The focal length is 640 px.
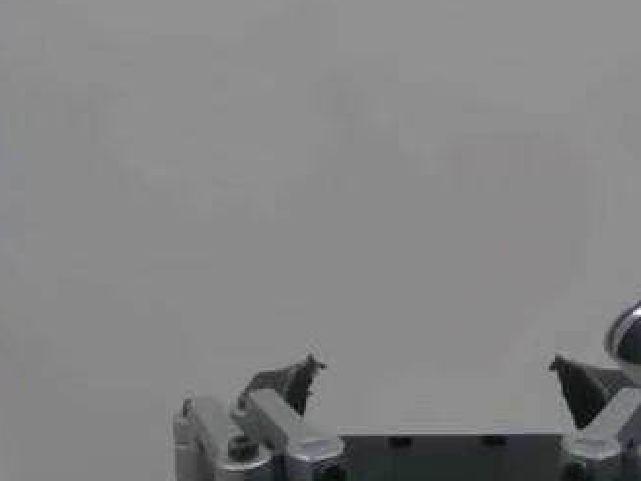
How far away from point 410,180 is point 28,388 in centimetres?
46.2

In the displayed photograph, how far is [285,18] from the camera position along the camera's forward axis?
2.295ft

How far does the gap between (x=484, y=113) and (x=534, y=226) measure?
0.140m

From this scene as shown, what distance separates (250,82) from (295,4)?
3.86 inches

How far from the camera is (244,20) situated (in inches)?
27.56

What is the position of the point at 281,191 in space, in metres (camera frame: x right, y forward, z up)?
(-0.040, 0.707, 0.053)

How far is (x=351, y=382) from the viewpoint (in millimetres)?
713

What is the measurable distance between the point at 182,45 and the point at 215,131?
3.83 inches

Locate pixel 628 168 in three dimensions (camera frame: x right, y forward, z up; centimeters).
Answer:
(35.6, 70.1, 8.3)

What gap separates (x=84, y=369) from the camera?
719mm

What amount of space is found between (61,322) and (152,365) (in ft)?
0.345

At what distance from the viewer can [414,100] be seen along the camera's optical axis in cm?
70.1

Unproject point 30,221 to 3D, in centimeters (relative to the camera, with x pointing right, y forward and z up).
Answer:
(-30.1, 71.3, 2.1)

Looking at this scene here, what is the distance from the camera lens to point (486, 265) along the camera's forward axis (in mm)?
706

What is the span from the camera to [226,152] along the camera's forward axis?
0.706 metres

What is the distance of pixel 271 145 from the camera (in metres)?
0.705

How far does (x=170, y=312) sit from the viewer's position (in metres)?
0.714

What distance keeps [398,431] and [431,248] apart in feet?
0.679
